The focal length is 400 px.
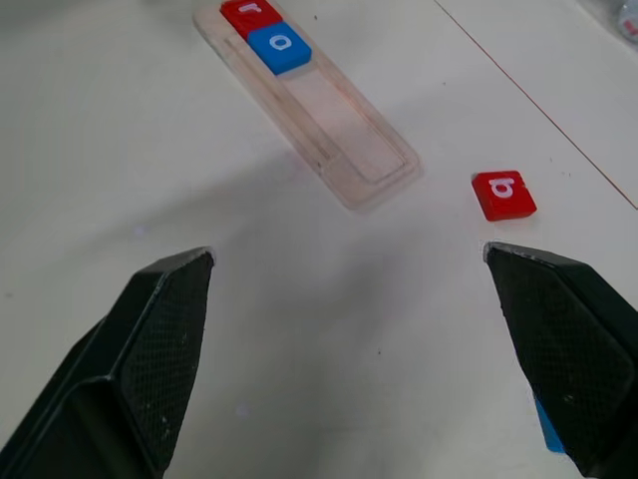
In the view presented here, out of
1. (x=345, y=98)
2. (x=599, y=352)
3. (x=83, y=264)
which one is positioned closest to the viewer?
(x=599, y=352)

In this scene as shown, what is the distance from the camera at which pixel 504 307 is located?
94 millimetres

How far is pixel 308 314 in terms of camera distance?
0.17 meters

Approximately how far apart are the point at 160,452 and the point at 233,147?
0.16 metres

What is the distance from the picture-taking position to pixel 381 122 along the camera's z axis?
22.8 centimetres

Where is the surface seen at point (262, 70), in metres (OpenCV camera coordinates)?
(-0.030, -0.096, 0.224)

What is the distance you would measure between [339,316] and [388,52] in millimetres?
181

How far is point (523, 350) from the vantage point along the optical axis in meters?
0.09

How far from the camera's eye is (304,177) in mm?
206

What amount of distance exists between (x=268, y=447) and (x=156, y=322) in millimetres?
102

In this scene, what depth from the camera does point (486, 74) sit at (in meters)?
0.27

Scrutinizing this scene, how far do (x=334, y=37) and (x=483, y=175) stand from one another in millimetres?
128

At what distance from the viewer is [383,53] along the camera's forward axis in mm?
255

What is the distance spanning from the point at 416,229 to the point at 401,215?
0.01 metres

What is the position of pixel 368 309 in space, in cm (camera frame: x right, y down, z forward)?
(2.5, 3.2, 17.9)

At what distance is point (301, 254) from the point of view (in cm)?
18.6

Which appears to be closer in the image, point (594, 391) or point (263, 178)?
point (594, 391)

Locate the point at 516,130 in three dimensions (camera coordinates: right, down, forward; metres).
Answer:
(0.129, -0.069, 0.249)

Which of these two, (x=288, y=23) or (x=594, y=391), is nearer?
(x=594, y=391)

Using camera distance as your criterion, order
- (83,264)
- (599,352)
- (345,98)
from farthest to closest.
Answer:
(345,98) > (83,264) > (599,352)

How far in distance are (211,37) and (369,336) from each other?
18.9 centimetres

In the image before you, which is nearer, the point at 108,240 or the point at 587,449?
the point at 587,449

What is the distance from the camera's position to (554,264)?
0.08 m
